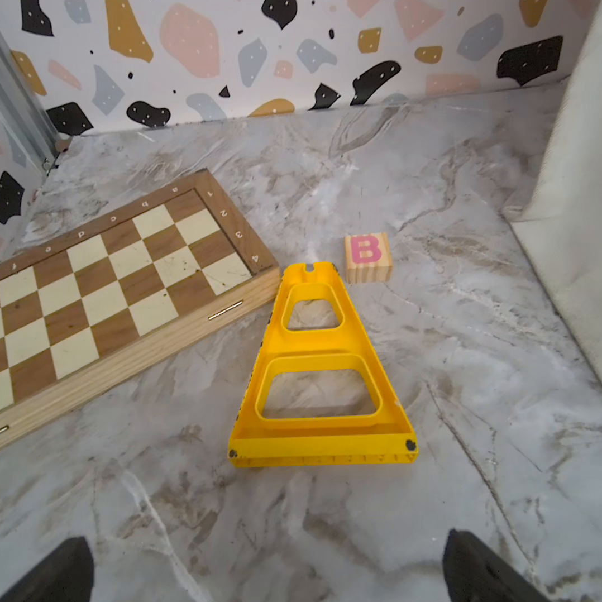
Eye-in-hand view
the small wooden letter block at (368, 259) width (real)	3 centimetres
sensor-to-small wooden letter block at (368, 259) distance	26 centimetres
